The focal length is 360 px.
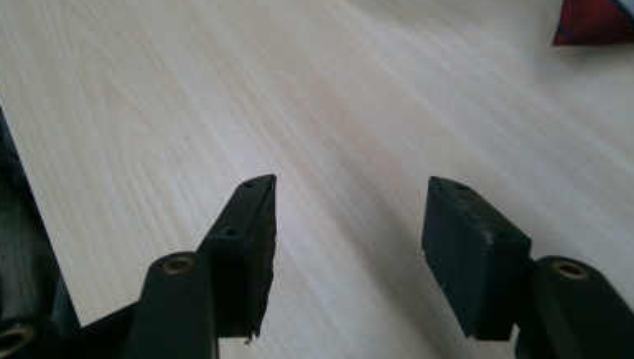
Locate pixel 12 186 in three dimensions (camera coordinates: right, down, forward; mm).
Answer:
(-257, 6, 298)

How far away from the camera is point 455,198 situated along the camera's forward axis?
0.09 metres

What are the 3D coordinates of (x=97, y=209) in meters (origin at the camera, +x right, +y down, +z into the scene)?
(-0.113, 0.016, 0.183)

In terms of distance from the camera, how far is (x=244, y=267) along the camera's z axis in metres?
0.07

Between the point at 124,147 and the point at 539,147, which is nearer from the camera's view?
the point at 539,147

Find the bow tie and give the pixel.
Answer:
(615,9)

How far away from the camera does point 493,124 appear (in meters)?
0.14

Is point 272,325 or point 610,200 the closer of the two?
point 610,200

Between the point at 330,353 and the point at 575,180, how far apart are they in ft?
0.36

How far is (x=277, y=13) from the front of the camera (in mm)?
177

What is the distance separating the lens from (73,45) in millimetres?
215

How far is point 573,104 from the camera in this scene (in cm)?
13.0

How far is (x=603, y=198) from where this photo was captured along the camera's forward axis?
0.399ft

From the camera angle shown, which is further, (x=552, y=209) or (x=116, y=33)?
(x=116, y=33)

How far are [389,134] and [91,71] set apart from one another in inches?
6.96

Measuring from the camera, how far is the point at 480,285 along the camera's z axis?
0.07m

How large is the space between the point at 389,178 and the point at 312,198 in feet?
0.11

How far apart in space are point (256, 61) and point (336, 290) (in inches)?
4.45
